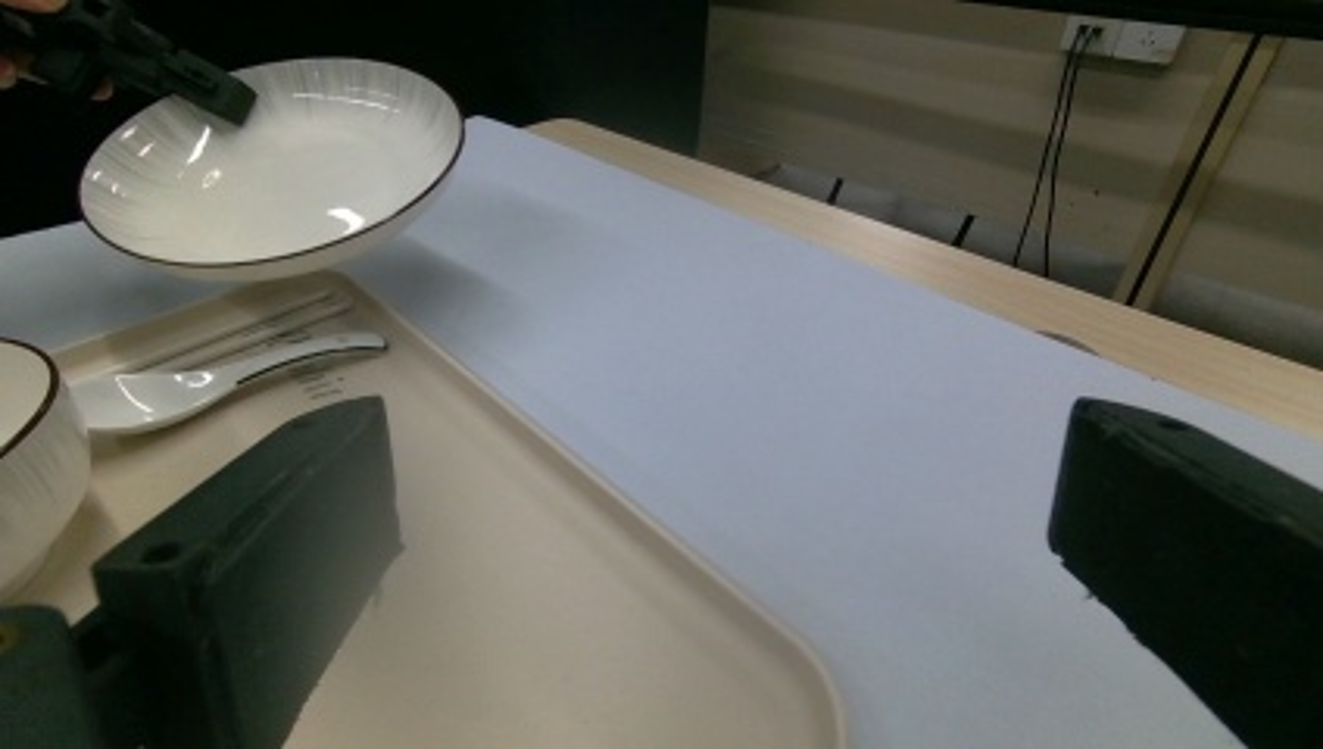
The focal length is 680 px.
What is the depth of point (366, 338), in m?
0.338
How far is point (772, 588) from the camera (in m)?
0.231
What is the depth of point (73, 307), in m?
0.385
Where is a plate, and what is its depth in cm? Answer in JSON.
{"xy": [276, 166], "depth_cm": 37.9}
